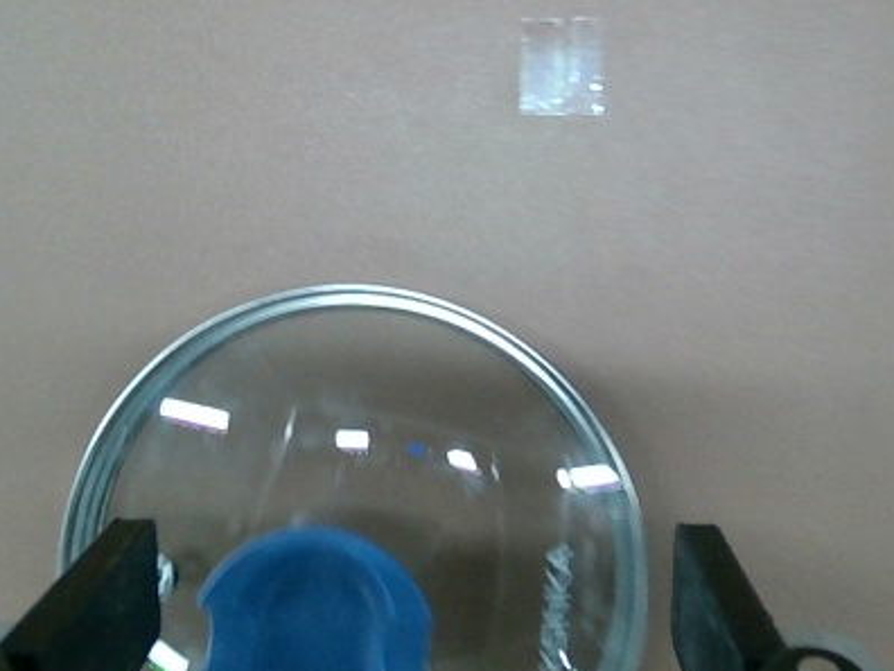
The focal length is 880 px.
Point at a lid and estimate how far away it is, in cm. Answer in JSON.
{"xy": [393, 509], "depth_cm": 26.0}
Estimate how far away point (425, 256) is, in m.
0.263
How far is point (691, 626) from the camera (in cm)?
13.5
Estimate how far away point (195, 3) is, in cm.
26.9
